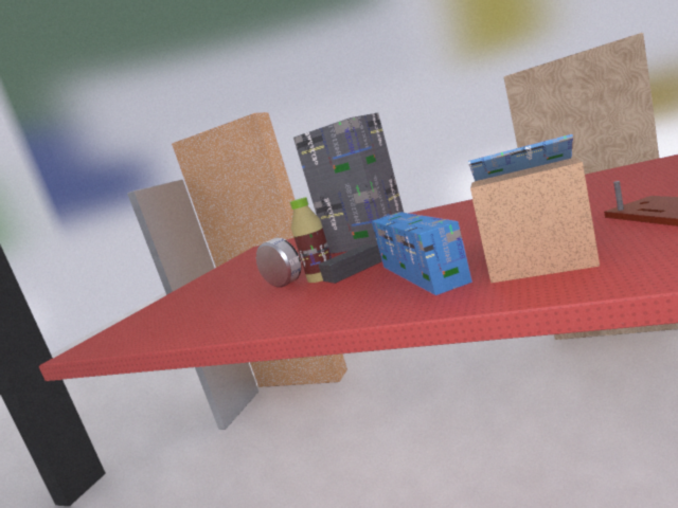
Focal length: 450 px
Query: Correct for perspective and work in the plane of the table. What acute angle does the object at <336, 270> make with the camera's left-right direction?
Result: ~33°
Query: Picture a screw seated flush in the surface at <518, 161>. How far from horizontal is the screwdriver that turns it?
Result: ~55°
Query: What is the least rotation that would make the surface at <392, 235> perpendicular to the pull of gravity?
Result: ~90°
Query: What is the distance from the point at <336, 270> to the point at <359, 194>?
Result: ~20.8 cm
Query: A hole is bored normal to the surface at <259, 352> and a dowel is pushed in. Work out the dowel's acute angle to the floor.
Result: ~0°
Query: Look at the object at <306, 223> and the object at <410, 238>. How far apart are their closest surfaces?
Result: ~9.4 cm
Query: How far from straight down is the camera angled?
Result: ~78°
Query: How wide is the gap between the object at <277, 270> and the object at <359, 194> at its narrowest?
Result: ~15.4 cm
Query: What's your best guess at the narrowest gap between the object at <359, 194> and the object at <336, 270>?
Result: ~8.6 cm
